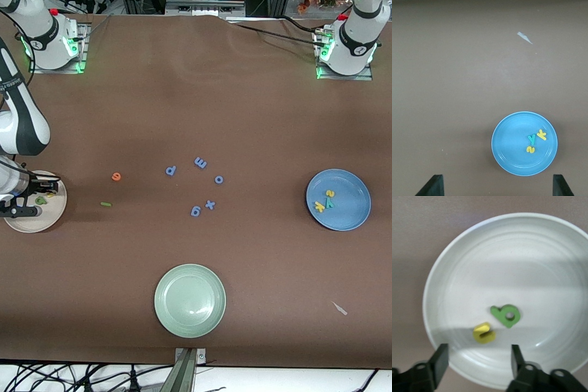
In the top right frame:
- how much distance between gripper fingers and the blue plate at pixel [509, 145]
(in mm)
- Something like 409 mm.
